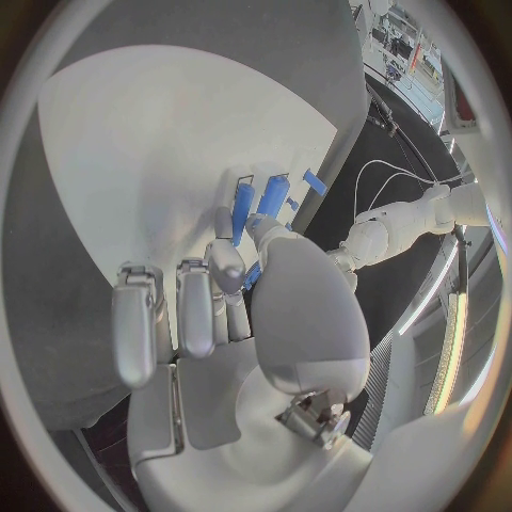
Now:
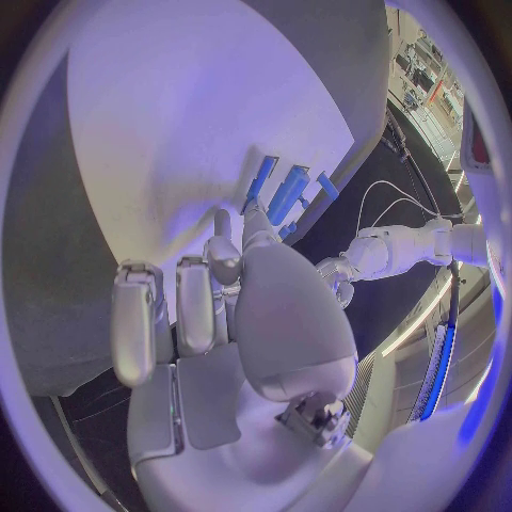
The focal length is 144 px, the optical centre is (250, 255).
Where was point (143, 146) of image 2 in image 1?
[124, 207]
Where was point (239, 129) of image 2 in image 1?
[208, 162]
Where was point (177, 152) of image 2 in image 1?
[154, 201]
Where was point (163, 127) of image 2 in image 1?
[137, 186]
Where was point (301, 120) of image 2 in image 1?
[271, 130]
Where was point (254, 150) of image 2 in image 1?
[228, 175]
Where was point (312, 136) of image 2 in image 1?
[287, 140]
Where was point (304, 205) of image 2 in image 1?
[293, 206]
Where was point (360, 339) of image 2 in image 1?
[373, 323]
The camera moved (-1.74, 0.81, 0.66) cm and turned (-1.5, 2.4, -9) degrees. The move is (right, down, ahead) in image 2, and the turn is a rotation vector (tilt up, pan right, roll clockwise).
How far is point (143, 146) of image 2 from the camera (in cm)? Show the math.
Same point in image 1: (124, 207)
Lens distortion: too large to triangulate
Depth by eye ≈ 5.2 cm
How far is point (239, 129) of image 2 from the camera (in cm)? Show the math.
Same point in image 1: (208, 162)
Lens distortion: too large to triangulate
Depth by eye ≈ 8.2 cm
